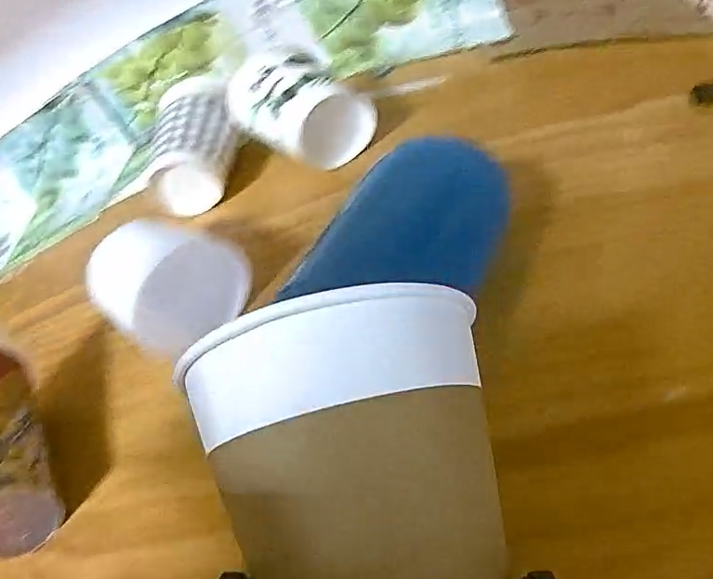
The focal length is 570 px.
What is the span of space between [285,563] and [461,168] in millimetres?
175

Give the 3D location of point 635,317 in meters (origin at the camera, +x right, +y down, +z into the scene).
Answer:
(0.111, 0.007, 0.211)

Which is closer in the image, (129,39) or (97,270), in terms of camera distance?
(97,270)

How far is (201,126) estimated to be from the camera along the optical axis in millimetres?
369

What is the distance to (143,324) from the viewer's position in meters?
0.260

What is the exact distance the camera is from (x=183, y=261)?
0.267 meters

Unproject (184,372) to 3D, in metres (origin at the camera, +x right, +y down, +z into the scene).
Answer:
(-0.034, 0.015, 0.109)

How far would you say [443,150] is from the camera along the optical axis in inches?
9.22

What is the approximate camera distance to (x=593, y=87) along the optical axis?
0.328 metres

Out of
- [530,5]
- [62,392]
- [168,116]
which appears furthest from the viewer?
[530,5]

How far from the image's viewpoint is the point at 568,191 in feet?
0.890

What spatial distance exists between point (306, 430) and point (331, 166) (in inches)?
10.99

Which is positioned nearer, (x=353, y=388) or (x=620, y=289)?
(x=353, y=388)

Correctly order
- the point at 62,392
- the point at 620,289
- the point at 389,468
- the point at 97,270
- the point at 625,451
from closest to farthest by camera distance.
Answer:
the point at 389,468
the point at 625,451
the point at 620,289
the point at 97,270
the point at 62,392

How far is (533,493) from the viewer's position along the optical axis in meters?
0.180

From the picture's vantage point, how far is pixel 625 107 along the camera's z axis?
305 millimetres

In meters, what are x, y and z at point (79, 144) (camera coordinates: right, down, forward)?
(-0.279, -0.163, 0.531)

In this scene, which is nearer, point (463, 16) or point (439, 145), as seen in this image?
point (439, 145)

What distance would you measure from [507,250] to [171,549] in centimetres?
20.1

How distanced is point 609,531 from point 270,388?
130mm

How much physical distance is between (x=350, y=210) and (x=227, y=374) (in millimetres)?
134

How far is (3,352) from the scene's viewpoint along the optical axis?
0.951 feet

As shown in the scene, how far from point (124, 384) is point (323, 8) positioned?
13.16 inches
